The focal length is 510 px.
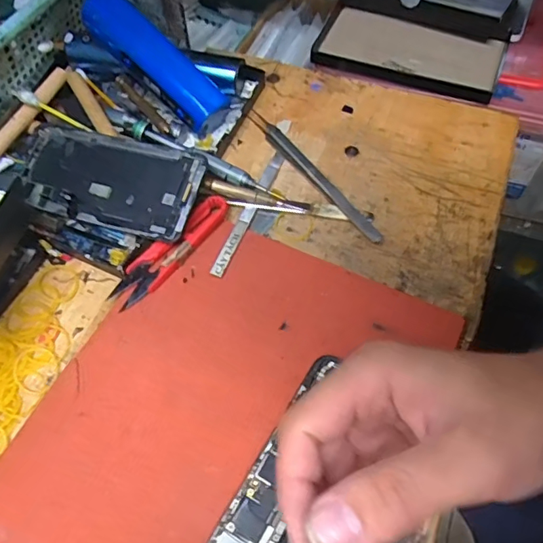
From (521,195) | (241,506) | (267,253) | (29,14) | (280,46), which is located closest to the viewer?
(241,506)

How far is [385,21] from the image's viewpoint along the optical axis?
1.705 feet

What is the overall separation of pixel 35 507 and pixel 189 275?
15.7 centimetres

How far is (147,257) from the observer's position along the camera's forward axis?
343mm

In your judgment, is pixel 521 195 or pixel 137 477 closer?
pixel 137 477

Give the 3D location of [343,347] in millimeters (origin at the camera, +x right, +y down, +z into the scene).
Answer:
(43, 46, 309)

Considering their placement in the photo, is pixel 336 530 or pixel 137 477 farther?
pixel 137 477

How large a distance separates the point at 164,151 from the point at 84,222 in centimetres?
7.4

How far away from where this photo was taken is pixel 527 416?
7.27 inches

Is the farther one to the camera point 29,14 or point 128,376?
point 29,14

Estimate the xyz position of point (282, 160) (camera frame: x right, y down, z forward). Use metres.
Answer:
(0.008, -0.087, 0.398)

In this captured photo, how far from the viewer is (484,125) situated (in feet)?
1.338

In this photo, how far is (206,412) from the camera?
29.5 centimetres

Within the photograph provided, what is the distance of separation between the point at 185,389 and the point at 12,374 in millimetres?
107

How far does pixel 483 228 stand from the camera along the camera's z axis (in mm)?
357

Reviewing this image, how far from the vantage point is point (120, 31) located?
0.378 metres

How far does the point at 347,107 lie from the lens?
42.2cm

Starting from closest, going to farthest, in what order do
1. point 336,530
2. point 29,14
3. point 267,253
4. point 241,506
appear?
point 336,530 < point 241,506 < point 267,253 < point 29,14

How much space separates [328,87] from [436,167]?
0.394 ft

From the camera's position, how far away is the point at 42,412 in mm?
297

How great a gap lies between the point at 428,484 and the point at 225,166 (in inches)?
10.41

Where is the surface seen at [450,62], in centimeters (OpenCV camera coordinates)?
(16.9, -19.7, 48.1)

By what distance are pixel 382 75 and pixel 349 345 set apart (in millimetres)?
284
